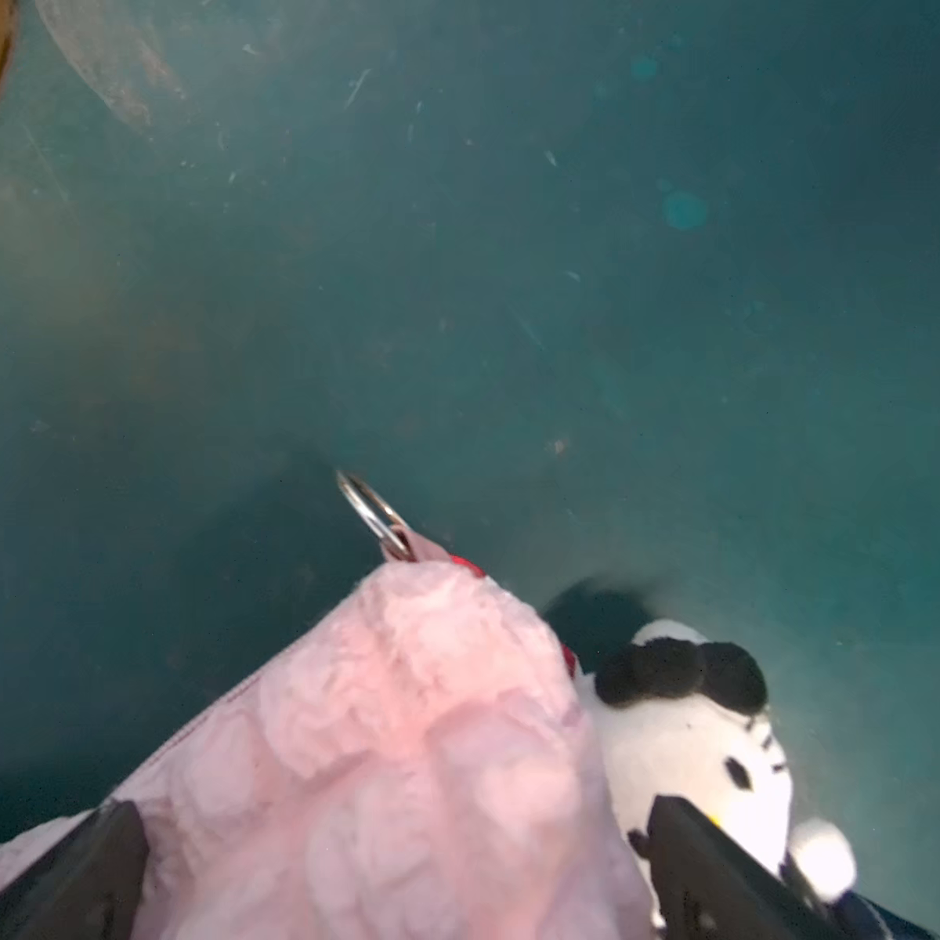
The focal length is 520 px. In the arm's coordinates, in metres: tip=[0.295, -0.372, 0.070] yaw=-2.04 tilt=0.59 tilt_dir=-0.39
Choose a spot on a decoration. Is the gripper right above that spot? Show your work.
Decoration: pixel (694, 748)
Where the gripper would land: (395, 809)
Offset right in the picture ≈ 0.065 m
Offset up in the picture ≈ 0.004 m
Picture right, in the arm's axes = (cos(yaw), sin(yaw)) = (cos(-2.04), sin(-2.04)) = (-0.452, -0.892)
Picture up, in the arm's axes = (-sin(yaw), cos(yaw)) = (0.892, -0.452)
Move = offset right · picture right + offset up · picture up = 0.065 · (-0.452, -0.892) + 0.004 · (0.892, -0.452) = (-0.026, -0.060) m
Target = tip + move = (0.295, -0.372) + (-0.026, -0.060) = (0.269, -0.432) m
Length of the move = √((-0.026)² + (-0.060)²) = 0.065 m
Lined up (within 0.02 m)? 0.065 ≥ 0.02, so no
